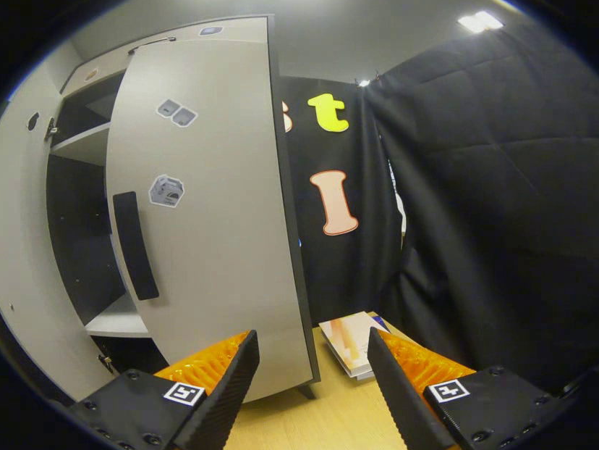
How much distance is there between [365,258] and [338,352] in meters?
0.560

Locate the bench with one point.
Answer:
(317, 433)

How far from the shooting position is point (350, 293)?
3.206 feet

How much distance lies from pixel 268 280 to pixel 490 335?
89.7 cm

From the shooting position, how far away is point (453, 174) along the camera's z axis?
0.680 metres

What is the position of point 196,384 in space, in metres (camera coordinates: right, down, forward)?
(-0.047, 0.077, 0.070)

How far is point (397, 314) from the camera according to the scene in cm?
105.7

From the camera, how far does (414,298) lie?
3.200ft

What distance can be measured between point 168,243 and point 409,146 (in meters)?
0.976

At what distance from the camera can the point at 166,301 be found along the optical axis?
9.97 inches

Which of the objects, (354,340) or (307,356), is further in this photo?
(354,340)

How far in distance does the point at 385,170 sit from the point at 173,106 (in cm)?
100.3

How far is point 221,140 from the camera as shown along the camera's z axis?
0.282 m

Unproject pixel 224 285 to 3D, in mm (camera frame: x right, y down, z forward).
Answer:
(-105, 94, 299)

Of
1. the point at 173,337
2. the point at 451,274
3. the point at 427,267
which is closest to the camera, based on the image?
the point at 173,337

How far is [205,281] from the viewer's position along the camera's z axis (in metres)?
0.284

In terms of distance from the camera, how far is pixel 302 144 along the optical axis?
94.0 centimetres

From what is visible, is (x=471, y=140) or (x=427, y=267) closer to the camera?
(x=471, y=140)
